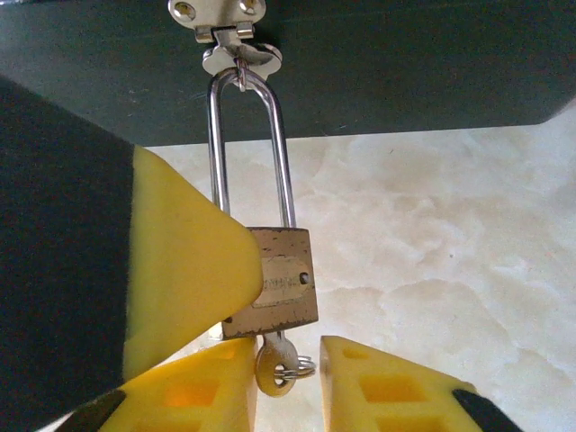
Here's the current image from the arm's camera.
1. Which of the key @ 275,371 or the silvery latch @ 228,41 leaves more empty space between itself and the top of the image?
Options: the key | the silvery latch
the key
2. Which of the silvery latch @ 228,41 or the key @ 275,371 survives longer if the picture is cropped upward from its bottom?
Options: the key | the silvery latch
the silvery latch
